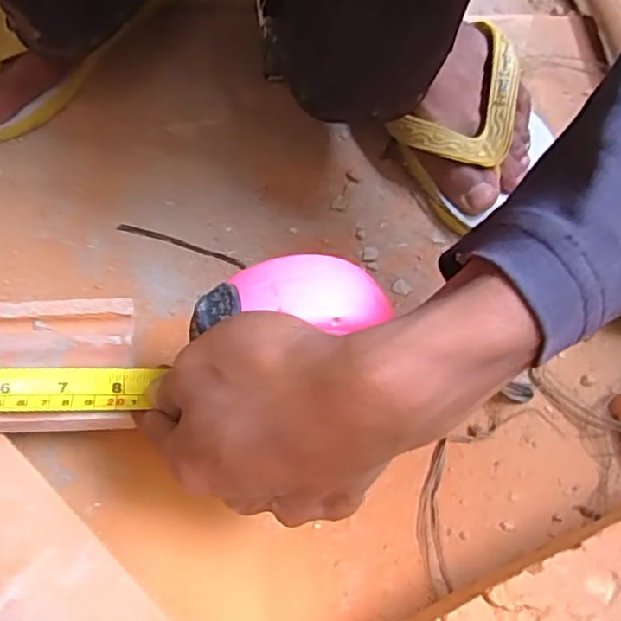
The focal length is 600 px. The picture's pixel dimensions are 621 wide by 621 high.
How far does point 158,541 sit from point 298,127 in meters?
0.295

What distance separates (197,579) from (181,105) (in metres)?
0.321

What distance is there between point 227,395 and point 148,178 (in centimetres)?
25.1

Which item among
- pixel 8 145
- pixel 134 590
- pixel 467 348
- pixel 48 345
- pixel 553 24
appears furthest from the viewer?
pixel 553 24

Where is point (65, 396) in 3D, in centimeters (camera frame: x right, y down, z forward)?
(-11.1, 3.9, 25.5)

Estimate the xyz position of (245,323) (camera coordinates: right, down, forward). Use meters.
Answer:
(-0.023, 0.004, 0.198)

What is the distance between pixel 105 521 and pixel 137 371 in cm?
8.5

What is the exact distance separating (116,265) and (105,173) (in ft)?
0.237

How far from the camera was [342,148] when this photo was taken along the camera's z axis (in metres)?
0.435

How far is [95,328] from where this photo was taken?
0.917ft

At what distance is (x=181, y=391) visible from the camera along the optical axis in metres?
0.204

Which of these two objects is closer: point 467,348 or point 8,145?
point 467,348

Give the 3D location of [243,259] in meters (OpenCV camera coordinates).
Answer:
(-0.044, -0.031, 0.379)

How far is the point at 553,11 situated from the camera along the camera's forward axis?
540 millimetres

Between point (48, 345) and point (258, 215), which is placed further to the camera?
point (258, 215)

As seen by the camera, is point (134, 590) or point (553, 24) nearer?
point (134, 590)

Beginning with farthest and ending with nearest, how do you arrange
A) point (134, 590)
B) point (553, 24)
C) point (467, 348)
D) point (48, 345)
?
point (553, 24) → point (48, 345) → point (134, 590) → point (467, 348)

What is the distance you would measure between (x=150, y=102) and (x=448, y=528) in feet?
1.121

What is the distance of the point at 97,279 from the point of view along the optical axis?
355 mm

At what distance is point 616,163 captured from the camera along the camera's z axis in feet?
0.590

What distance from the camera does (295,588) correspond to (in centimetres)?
29.2

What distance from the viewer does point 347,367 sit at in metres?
0.174

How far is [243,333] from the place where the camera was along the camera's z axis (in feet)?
0.642
